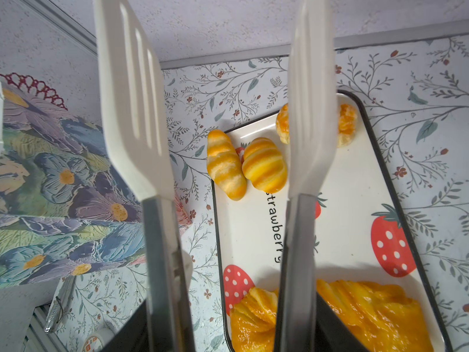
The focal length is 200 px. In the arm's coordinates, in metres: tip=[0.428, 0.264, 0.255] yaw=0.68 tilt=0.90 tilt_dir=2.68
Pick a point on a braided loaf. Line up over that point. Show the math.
Braided loaf: at (375, 317)
Going straight down, the gripper lands at: (306, 254)
Offset right in the picture ≈ 0.069 m
Offset up in the picture ≈ -0.056 m
Picture right, in the arm's axes = (cos(yaw), sin(yaw)) = (cos(0.68), sin(0.68)) = (0.778, 0.629)
Picture up, in the arm's axes = (-sin(yaw), cos(yaw)) = (-0.629, 0.778)
Move = offset right * picture right + offset up * picture up = 0.069 * (0.778, 0.629) + (-0.056) * (-0.629, 0.778) = (0.089, 0.000) m
Goal = tip + move = (0.428, 0.264) + (0.089, 0.000) = (0.517, 0.264) m
Distance to move = sqrt(0.089^2 + 0.000^2) = 0.089 m
Lined up already (within 0.02 m)? 0.089 >= 0.02, so no
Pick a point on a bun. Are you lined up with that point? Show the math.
Bun: at (346, 125)
Going straight down, the gripper lands at: (306, 254)
Offset right in the picture ≈ 0.077 m
Offset up in the picture ≈ 0.156 m
Picture right, in the arm's axes = (cos(yaw), sin(yaw)) = (cos(0.68), sin(0.68)) = (0.778, 0.629)
Picture up, in the arm's axes = (-sin(yaw), cos(yaw)) = (-0.629, 0.778)
Move = offset right * picture right + offset up * picture up = 0.077 * (0.778, 0.629) + 0.156 * (-0.629, 0.778) = (-0.038, 0.170) m
Goal = tip + move = (0.428, 0.264) + (-0.038, 0.170) = (0.390, 0.434) m
Distance to move = sqrt((-0.038)^2 + 0.170^2) = 0.174 m
Lined up (within 0.02 m)? 0.174 >= 0.02, so no
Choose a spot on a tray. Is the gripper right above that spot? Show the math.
Tray: at (351, 198)
Going straight down, the gripper lands at: (306, 254)
Offset right in the picture ≈ 0.069 m
Offset up in the picture ≈ 0.071 m
Picture right, in the arm's axes = (cos(yaw), sin(yaw)) = (cos(0.68), sin(0.68)) = (0.778, 0.629)
Picture up, in the arm's axes = (-sin(yaw), cos(yaw)) = (-0.629, 0.778)
Move = offset right * picture right + offset up * picture up = 0.069 * (0.778, 0.629) + 0.071 * (-0.629, 0.778) = (0.009, 0.099) m
Goal = tip + move = (0.428, 0.264) + (0.009, 0.099) = (0.437, 0.363) m
Distance to move = sqrt(0.009^2 + 0.099^2) = 0.099 m
Lined up (within 0.02 m)? 0.099 >= 0.02, so no
